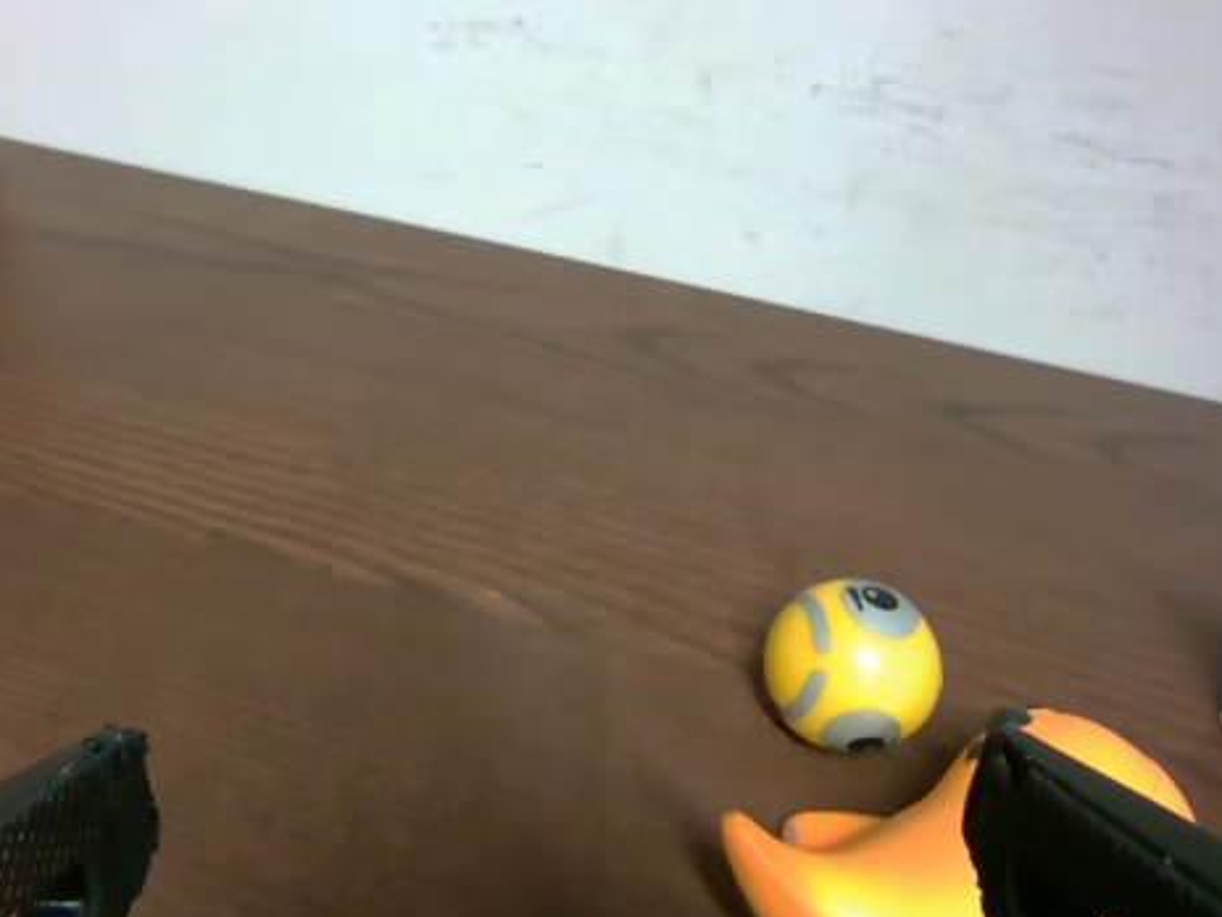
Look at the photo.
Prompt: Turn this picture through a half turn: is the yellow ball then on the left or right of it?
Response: Left.

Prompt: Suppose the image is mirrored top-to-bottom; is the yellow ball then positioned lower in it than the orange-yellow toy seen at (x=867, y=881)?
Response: Yes.

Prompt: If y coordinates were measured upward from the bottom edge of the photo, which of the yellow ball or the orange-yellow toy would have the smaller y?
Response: The orange-yellow toy.

